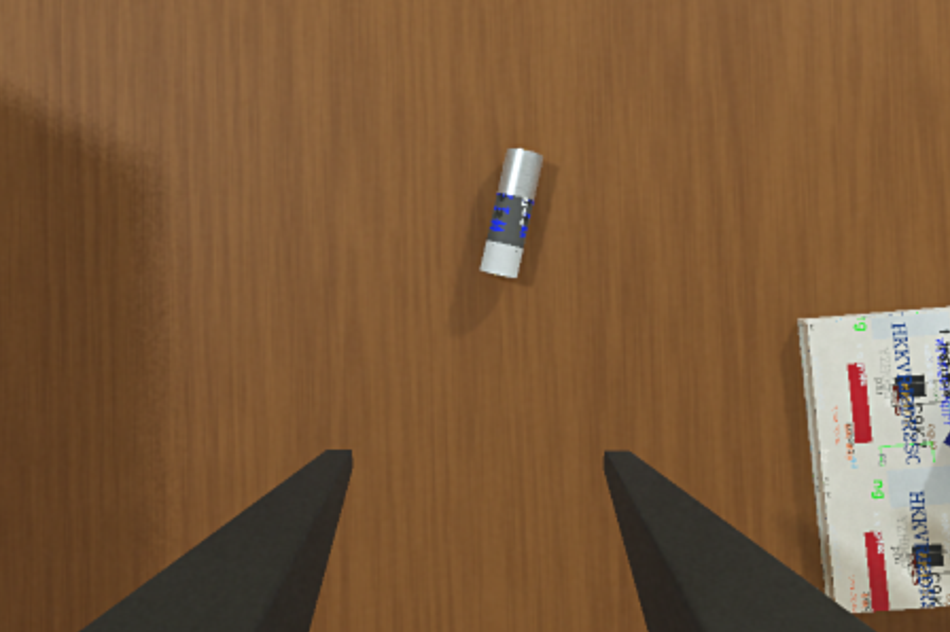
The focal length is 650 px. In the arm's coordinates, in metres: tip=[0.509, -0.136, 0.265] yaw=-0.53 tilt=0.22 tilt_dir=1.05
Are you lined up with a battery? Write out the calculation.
Battery: pixel (512, 213)
Where the gripper would land: (478, 327)
Gap right in the picture ≈ 0.019 m
Gap up in the picture ≈ 0.065 m
Picture right, in the arm's axes = (cos(yaw), sin(yaw)) = (cos(-0.53), sin(-0.53)) = (0.863, -0.506)
Picture up, in the arm's axes = (-sin(yaw), cos(yaw)) = (0.506, 0.863)
Move = gap right × picture right + gap up × picture up = 0.019 × (0.863, -0.506) + 0.065 × (0.506, 0.863) = (0.049, 0.046) m
Goal = tip + move = (0.509, -0.136) + (0.049, 0.046) = (0.558, -0.090) m
Length of the move = √(0.049² + 0.046²) = 0.067 m
Lined up (within 0.02 m)? 0.067 ≥ 0.02, so no
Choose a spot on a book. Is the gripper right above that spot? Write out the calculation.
Book: pixel (934, 497)
Where the gripper would land: (478, 327)
Gap right in the picture ≈ 0.249 m
Gap up in the picture ≈ -0.091 m
Picture right, in the arm's axes = (cos(yaw), sin(yaw)) = (cos(-0.53), sin(-0.53)) = (0.863, -0.506)
Picture up, in the arm's axes = (-sin(yaw), cos(yaw)) = (0.506, 0.863)
Move = gap right × picture right + gap up × picture up = 0.249 × (0.863, -0.506) + (-0.091) × (0.506, 0.863) = (0.169, -0.205) m
Goal = tip + move = (0.509, -0.136) + (0.169, -0.205) = (0.678, -0.341) m
Length of the move = √(0.169² + (-0.205)²) = 0.266 m
Lined up (within 0.02 m)? 0.266 ≥ 0.02, so no
